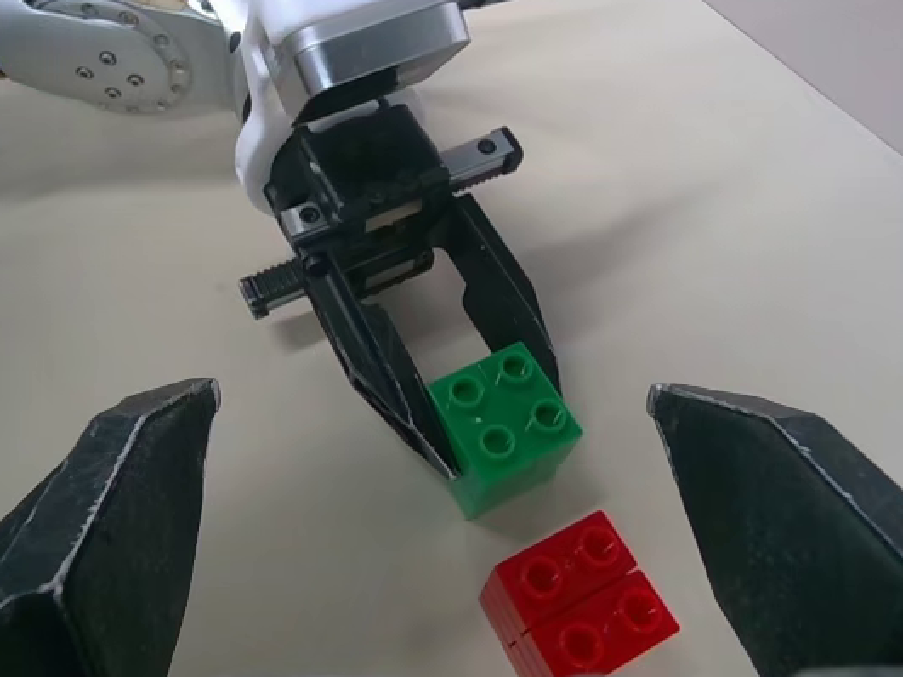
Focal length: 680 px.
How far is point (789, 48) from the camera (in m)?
0.32
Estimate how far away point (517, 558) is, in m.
0.16
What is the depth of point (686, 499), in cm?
9.6
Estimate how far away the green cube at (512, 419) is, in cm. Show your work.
Physical size ≈ 3.2 cm
Edge pixels: (455, 448), (560, 396)
Size in the image = √((560 - 455)² + (448 - 396)²) = 117 px
Distance = focal length · physical size / size in the image = 680 · 3.2 / 117 = 18.6 cm
